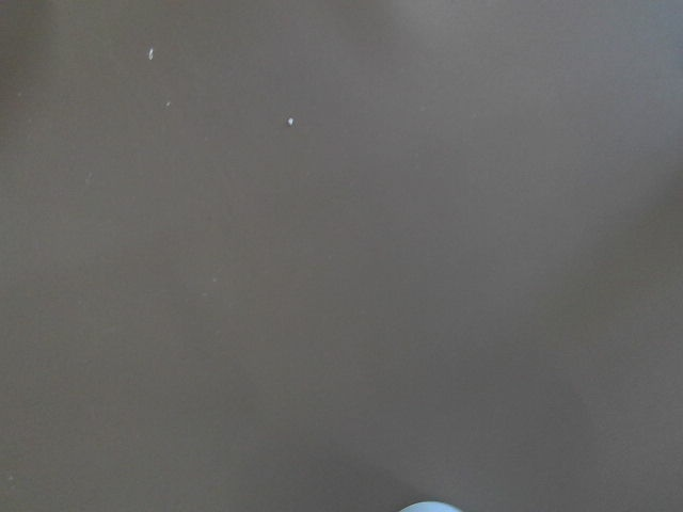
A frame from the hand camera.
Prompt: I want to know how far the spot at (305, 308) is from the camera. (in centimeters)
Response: It's about 29.9 centimeters away.

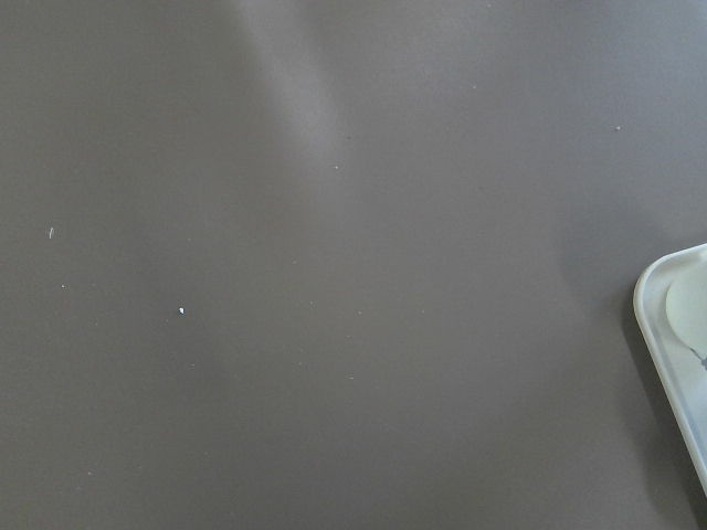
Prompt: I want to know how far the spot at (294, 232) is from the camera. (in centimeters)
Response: It's about 34.0 centimeters away.

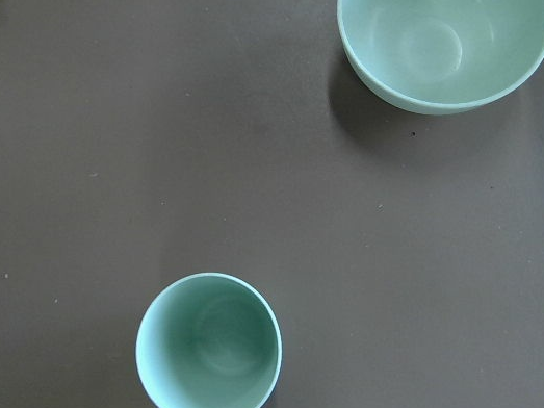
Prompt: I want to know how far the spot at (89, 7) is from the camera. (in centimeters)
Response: It's about 38.2 centimeters away.

